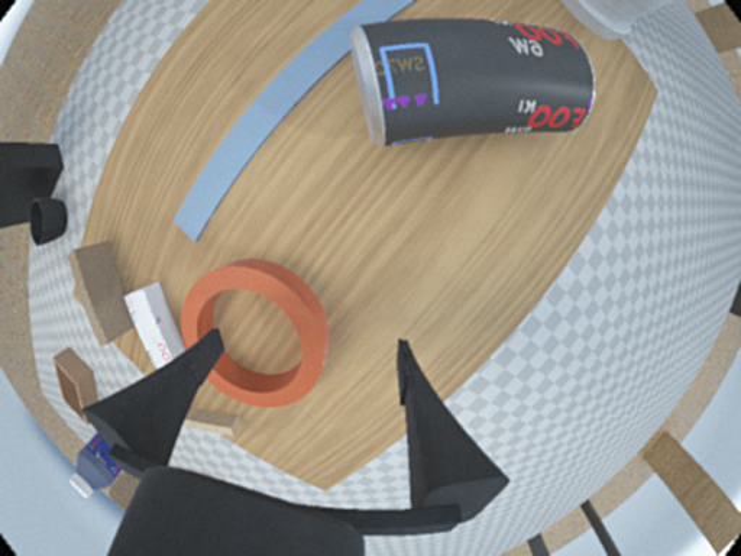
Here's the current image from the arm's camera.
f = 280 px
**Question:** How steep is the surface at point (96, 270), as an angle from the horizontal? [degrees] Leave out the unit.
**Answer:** 90

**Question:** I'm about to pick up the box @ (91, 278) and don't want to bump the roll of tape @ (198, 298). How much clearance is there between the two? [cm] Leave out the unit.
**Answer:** 7.4

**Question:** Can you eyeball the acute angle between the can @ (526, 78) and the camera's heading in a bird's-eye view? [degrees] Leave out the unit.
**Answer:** 79

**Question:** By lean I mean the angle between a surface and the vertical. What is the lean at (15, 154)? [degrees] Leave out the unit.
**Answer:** 0

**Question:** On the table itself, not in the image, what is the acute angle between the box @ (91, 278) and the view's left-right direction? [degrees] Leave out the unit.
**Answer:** 74

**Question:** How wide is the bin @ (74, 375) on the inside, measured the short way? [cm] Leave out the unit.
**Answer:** 4.9

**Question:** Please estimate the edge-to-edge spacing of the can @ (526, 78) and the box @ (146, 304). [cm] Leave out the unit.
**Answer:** 18.6

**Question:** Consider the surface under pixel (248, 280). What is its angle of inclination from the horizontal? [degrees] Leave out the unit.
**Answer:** 0

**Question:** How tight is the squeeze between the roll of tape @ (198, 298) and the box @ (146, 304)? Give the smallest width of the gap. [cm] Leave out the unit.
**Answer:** 2.4

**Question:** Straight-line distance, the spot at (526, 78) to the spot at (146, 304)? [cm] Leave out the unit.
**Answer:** 26.7

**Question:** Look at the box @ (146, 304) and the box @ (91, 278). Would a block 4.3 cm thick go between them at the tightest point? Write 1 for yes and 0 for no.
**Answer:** 0

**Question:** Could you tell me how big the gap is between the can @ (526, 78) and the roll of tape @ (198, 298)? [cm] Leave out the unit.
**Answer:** 9.0

